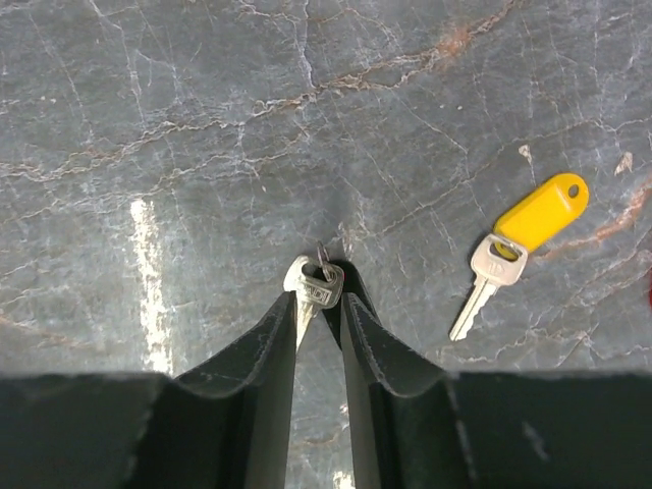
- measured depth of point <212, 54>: 15.9 cm.
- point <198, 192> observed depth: 16.7 cm.
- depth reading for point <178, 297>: 17.4 cm.
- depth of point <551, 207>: 17.7 cm.
